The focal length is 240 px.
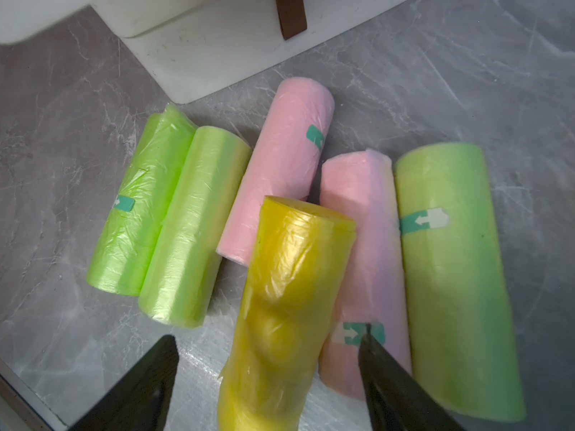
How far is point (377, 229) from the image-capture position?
143 millimetres

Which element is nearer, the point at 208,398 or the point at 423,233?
the point at 423,233

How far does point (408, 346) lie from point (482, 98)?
184 millimetres

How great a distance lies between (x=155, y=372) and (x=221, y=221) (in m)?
0.104

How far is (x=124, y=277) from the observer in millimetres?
165

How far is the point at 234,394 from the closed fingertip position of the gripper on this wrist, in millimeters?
42

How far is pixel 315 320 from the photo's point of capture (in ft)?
0.377

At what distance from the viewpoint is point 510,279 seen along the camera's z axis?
0.170 m

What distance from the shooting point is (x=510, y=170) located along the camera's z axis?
186 mm

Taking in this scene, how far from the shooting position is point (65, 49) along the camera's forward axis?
29.7cm

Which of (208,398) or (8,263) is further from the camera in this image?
(8,263)

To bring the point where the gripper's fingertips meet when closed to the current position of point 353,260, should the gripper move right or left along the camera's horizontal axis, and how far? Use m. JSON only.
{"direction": "right", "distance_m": 0.044}

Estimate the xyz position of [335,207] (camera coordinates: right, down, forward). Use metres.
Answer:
(0.029, -0.005, 0.152)

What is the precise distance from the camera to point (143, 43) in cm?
17.7

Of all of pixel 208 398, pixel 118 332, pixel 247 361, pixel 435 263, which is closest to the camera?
pixel 247 361

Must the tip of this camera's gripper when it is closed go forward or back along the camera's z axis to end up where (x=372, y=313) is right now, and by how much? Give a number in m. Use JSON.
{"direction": "forward", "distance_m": 0.037}

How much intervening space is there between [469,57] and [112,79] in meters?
0.365

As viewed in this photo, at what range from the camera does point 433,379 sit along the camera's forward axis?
131 millimetres

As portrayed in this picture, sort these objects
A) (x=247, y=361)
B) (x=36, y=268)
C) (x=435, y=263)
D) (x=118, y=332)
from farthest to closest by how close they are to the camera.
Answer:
(x=36, y=268)
(x=118, y=332)
(x=435, y=263)
(x=247, y=361)

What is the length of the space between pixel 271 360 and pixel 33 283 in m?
0.269

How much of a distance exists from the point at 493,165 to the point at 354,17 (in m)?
0.167

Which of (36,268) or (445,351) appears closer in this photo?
(445,351)

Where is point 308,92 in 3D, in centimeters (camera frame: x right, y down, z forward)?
(1.4, -7.9, 16.8)

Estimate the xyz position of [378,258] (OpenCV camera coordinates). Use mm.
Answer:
(50, 22, 140)

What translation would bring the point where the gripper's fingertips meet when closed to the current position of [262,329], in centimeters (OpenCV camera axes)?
(-0.4, 0.0, 1.7)

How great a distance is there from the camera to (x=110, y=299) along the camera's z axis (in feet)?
0.669

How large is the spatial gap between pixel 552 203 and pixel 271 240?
0.194 meters
